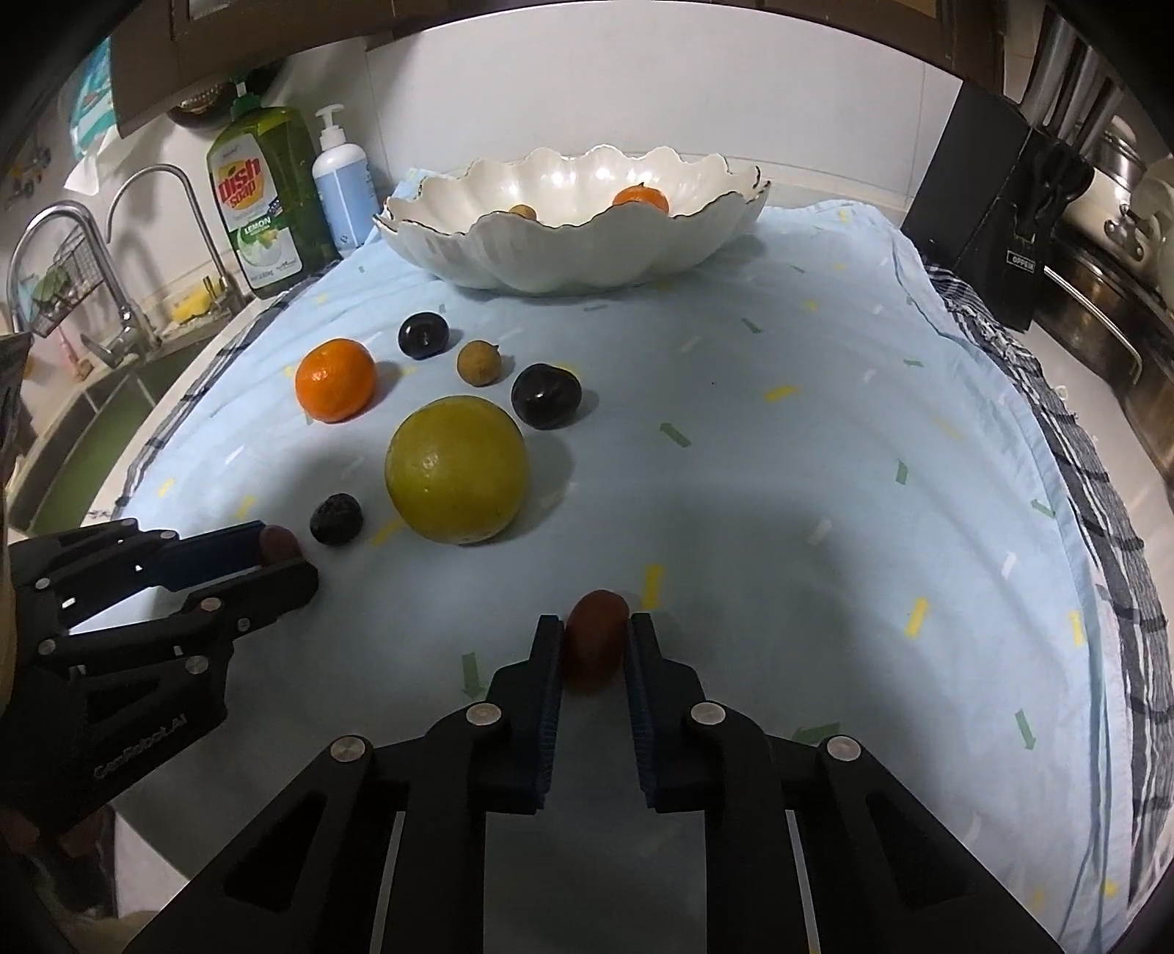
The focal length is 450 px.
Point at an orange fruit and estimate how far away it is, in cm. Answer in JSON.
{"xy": [336, 376], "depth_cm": 18.6}
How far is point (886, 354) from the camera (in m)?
0.211
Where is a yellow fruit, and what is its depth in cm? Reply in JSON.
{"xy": [458, 465], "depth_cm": 12.5}
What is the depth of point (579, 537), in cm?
15.0
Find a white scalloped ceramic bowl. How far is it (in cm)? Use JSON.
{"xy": [585, 243], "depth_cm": 19.8}
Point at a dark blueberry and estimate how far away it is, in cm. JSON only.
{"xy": [544, 395], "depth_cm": 17.3}
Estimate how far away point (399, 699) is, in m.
0.118
